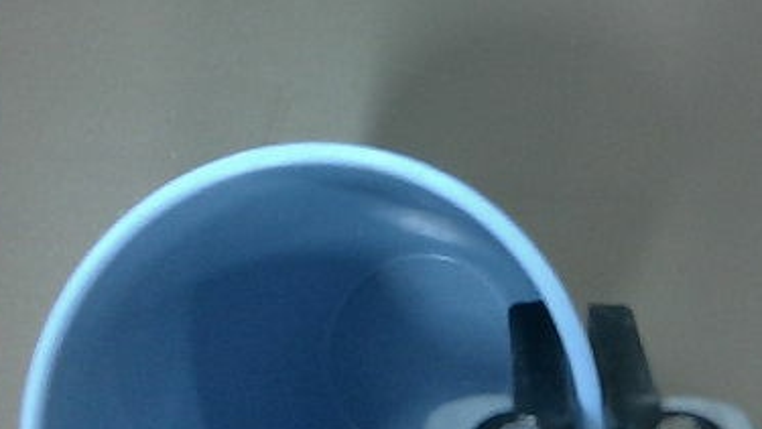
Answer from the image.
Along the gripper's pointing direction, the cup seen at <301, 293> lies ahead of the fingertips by 5 cm.
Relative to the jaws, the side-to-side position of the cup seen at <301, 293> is 6 cm to the left.
